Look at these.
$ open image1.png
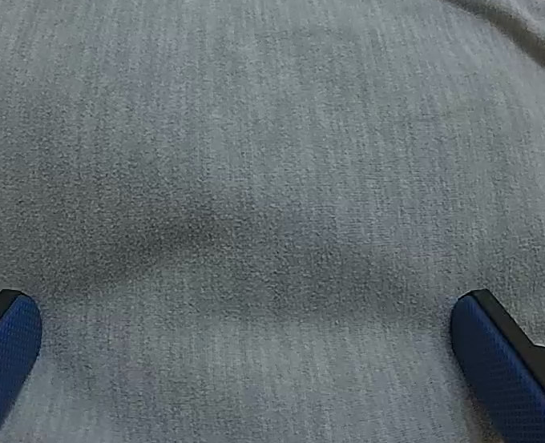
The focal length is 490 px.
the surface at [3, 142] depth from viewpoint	92 mm.
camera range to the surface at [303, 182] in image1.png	98 mm.
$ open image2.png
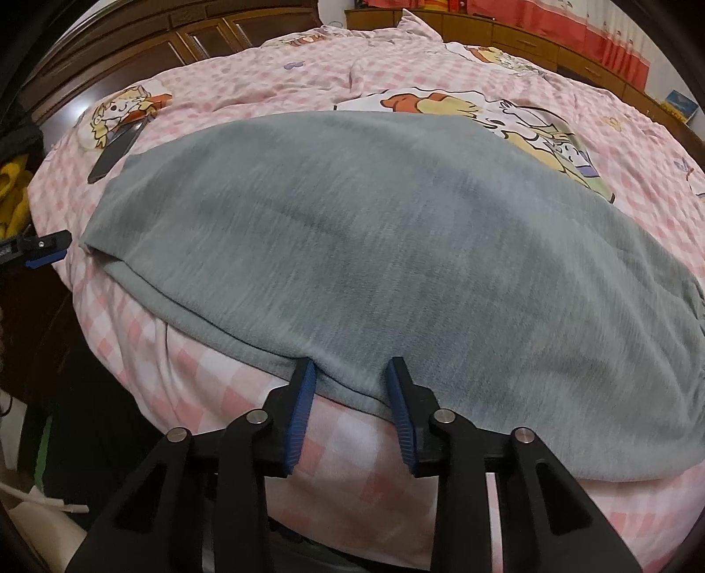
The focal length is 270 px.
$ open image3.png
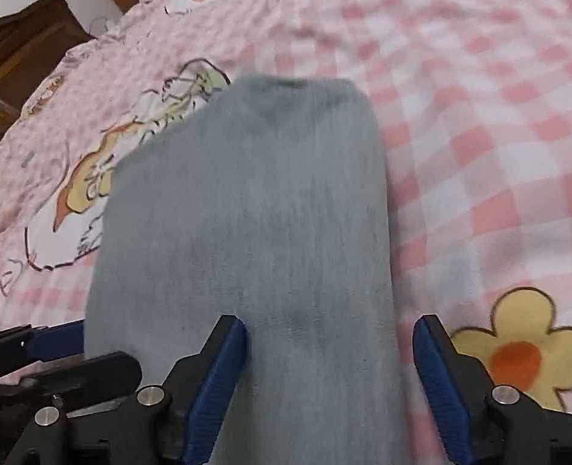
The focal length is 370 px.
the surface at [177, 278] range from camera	150 mm.
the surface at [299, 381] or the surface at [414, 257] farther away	The surface at [414, 257].
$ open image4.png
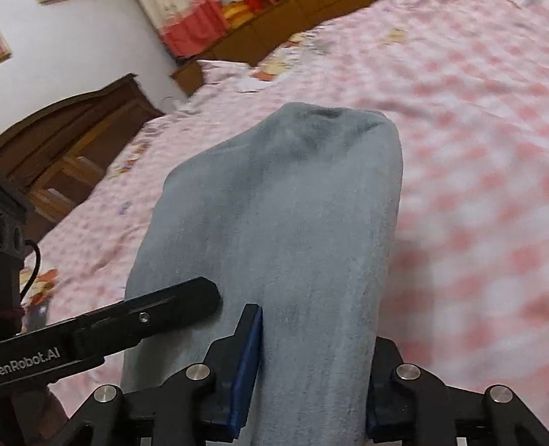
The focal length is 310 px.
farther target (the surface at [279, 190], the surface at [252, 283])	The surface at [279, 190].
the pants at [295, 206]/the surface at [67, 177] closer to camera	The pants at [295, 206].
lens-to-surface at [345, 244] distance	106 mm.
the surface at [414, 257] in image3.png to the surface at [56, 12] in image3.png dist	2174 mm.
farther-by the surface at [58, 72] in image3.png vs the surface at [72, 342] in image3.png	800 mm.
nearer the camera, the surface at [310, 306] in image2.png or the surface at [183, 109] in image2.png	The surface at [310, 306] in image2.png.
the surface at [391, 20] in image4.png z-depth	514 mm.
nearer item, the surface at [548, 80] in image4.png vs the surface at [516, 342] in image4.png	The surface at [516, 342] in image4.png.
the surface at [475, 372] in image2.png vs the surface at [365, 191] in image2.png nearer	The surface at [475, 372] in image2.png.
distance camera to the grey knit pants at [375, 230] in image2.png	127 mm.
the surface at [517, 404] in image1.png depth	74 mm.
